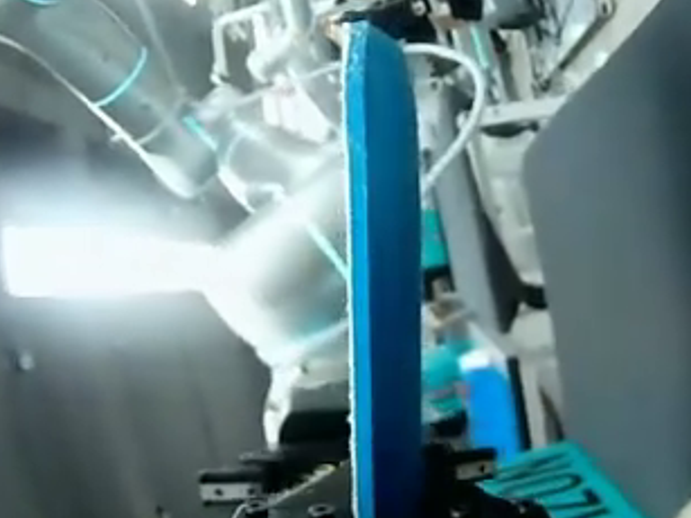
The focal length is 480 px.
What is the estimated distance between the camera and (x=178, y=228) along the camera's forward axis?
13.559ft

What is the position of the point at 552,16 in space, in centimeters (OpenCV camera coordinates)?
(85.6, -106.2, 172.0)

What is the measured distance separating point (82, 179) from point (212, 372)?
2.29 meters

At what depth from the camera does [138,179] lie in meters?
3.60

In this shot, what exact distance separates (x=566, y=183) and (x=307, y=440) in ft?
1.30

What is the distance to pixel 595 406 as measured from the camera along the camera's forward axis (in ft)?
1.53

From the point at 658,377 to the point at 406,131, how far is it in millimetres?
346

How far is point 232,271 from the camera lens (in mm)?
357

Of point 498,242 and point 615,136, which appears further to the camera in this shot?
point 498,242

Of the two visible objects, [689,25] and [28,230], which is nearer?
[689,25]

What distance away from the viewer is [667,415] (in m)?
0.29

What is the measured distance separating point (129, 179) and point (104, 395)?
1.65m

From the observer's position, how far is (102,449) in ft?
9.02

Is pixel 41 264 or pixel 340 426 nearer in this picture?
pixel 340 426

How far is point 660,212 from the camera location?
273 mm

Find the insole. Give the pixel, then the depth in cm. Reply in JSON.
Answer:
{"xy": [381, 307], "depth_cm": 7.7}

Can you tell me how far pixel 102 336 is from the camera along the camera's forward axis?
301.9 cm

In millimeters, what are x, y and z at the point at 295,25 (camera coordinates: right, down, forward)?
(-200, -875, 1635)
